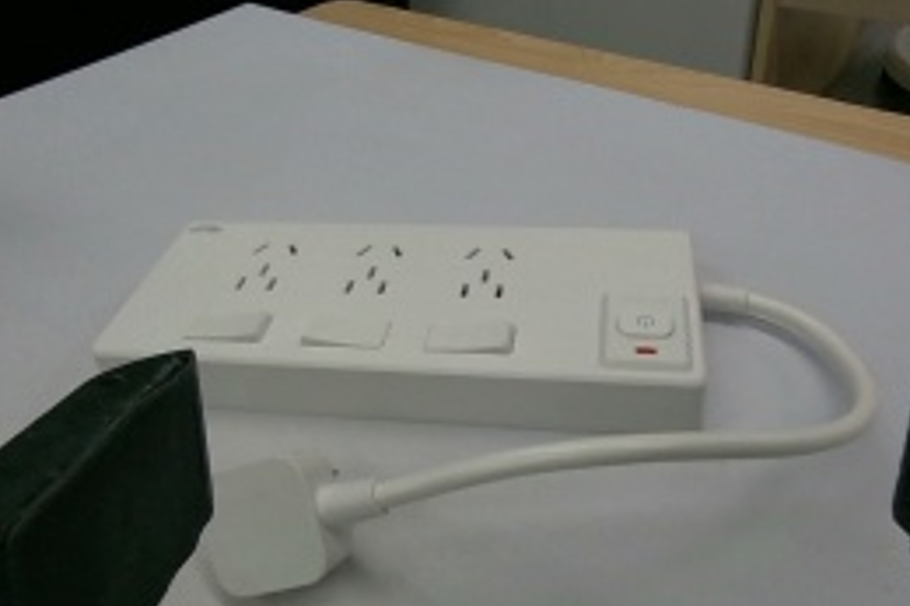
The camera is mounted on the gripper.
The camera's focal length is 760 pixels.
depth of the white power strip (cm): 26.3
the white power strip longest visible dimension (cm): 20.9
